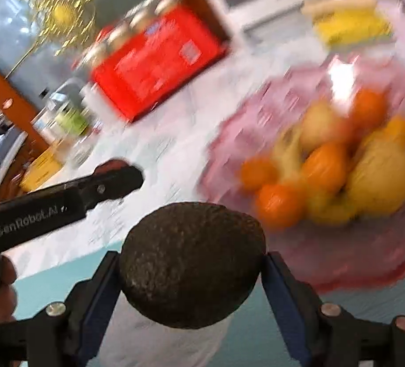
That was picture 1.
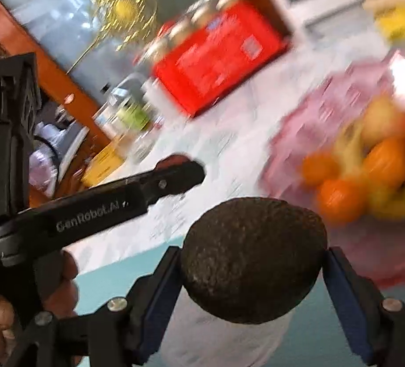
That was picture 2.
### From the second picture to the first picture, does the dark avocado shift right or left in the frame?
left

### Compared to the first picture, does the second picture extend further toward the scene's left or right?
left

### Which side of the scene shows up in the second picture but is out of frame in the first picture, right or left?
left

